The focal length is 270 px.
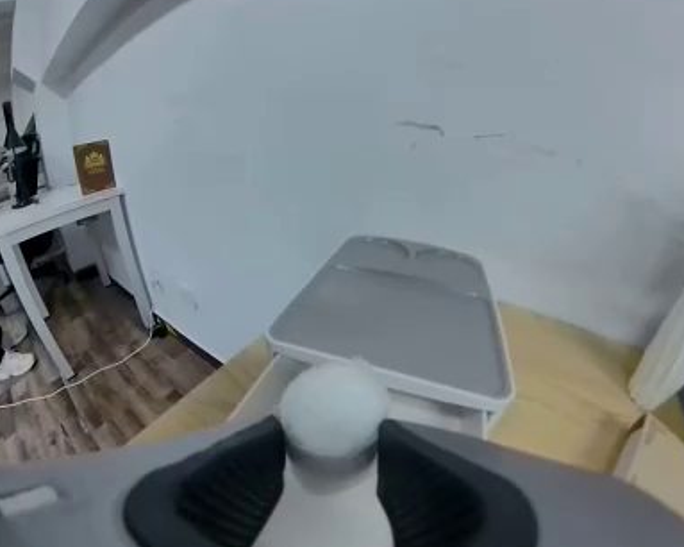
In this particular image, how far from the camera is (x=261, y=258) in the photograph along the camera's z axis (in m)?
0.69

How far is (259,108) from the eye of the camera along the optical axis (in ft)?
1.74

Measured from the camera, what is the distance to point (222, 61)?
0.53 metres

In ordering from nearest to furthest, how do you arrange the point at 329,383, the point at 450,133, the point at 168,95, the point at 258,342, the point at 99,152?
the point at 329,383 → the point at 258,342 → the point at 450,133 → the point at 168,95 → the point at 99,152

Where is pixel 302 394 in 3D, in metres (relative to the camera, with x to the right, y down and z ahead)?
(-0.015, 0.047, 0.098)

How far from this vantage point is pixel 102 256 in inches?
56.24

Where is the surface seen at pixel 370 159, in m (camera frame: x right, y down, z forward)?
(0.052, -0.205, 0.469)

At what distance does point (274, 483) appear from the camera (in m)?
0.08

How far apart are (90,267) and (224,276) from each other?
5.487 ft

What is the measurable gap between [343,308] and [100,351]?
148.5 centimetres

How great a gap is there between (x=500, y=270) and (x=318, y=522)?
1.457ft

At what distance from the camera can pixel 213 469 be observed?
5.9 centimetres

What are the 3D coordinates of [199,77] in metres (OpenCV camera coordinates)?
(-0.369, -0.520, 0.574)

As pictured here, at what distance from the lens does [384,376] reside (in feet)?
0.63

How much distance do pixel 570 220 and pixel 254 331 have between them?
84.7 centimetres

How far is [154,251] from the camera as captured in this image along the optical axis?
100.5cm

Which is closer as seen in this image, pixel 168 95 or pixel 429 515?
pixel 429 515

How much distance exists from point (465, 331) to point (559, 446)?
181 mm

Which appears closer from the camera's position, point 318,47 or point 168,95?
point 318,47

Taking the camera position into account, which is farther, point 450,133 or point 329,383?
point 450,133

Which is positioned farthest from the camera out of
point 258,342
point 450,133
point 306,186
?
point 306,186

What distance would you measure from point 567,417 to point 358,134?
1.735 feet

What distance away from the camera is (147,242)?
39.82 inches
